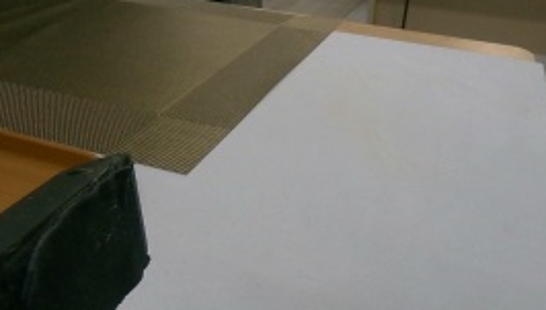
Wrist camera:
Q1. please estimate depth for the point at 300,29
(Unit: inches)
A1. Approximately 18 in.

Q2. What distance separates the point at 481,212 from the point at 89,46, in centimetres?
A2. I'd say 35 cm.

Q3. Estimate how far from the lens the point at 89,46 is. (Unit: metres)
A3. Looks like 0.41 m.

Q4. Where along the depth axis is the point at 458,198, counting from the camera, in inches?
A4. I'd say 9 in.

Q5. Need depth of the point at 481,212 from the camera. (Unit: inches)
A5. Depth: 8 in.

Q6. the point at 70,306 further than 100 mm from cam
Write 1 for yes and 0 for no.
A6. 0

